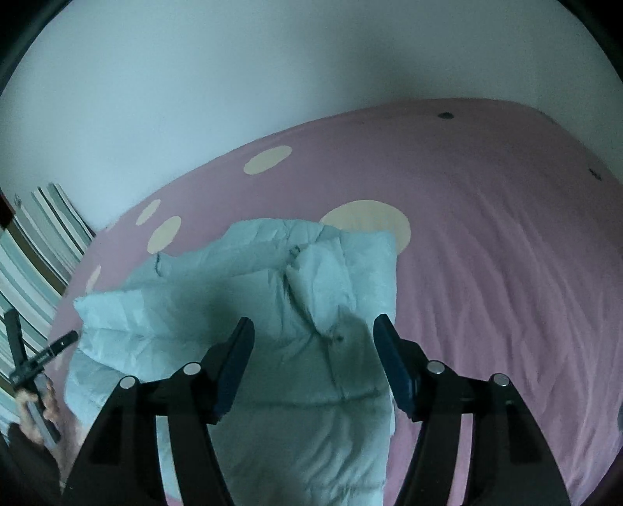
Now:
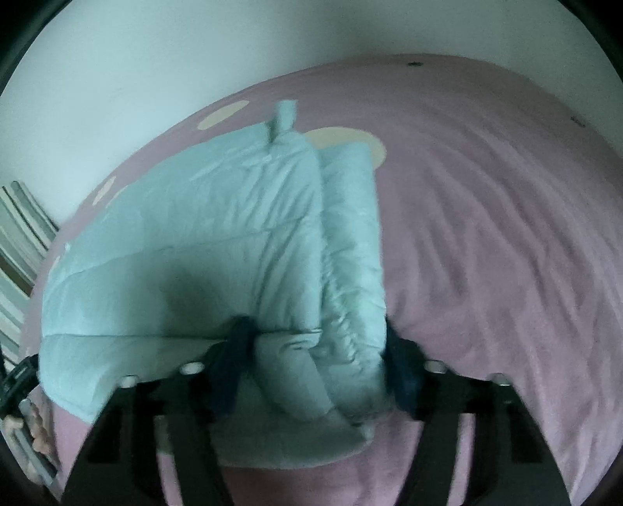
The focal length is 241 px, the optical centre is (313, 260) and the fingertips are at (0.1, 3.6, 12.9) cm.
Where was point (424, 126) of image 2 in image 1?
[445, 201]
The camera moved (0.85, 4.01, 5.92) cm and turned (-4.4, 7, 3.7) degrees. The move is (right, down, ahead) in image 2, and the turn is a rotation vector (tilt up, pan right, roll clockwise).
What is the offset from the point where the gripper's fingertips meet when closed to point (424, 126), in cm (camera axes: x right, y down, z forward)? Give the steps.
Match in image 1: (445, 201)
Lens distortion: too large to triangulate
Estimated depth: about 19.3 cm
Right of the camera: about 11.0 cm
Down from the camera: about -13.3 cm
Offset = (right, down, depth) - fingertips = (11.0, -13.3, 19.3) - (0.1, 3.6, 12.9) = (10.9, -16.9, 6.4) cm
Between the fingers? no
